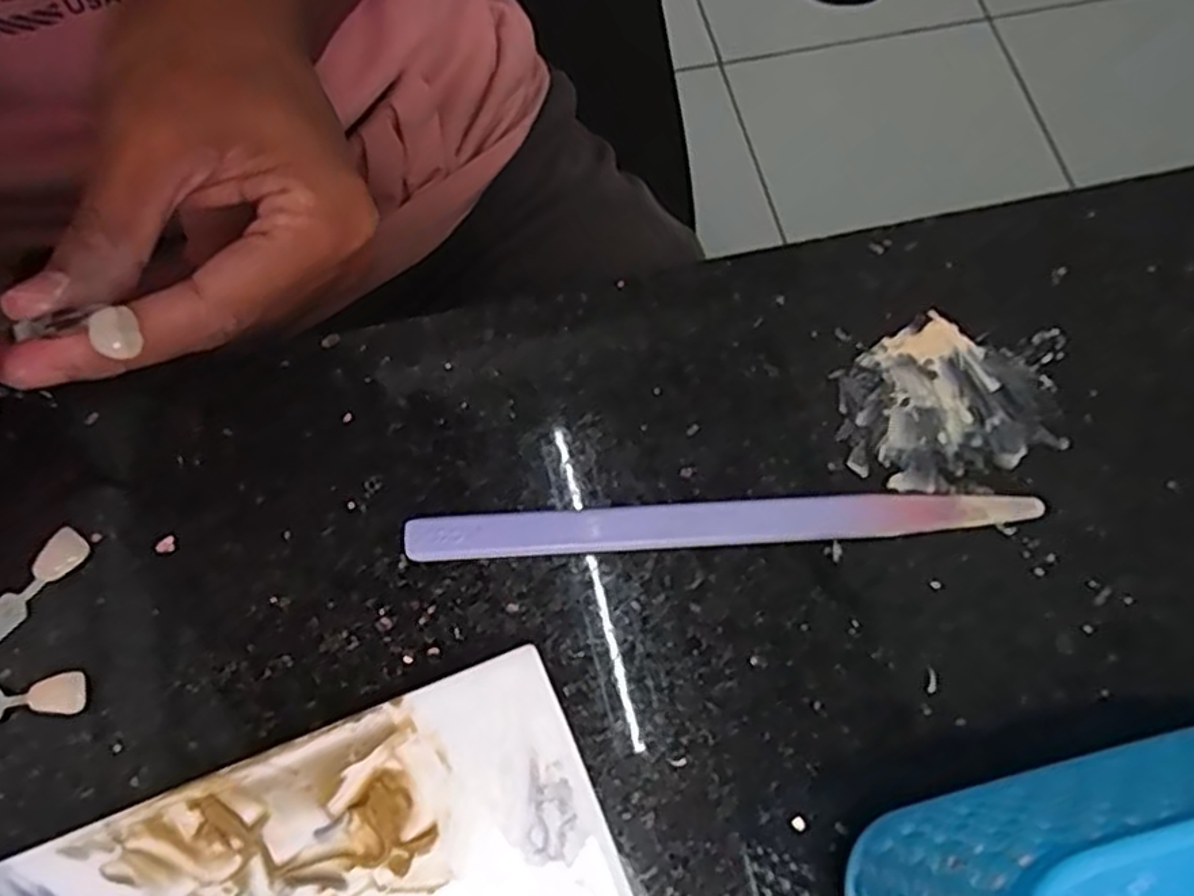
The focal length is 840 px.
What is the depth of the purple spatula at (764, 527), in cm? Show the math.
Edges: (402, 539), (1047, 507)
Actual size ≈ 14.4 cm
Size in pixels = √((1047 − 402)² + (539 − 507)²) = 646 px
Distance from the camera = focal length × actual size ÷ size in pixels = 840 × 14.4 ÷ 646 = 18.7 cm
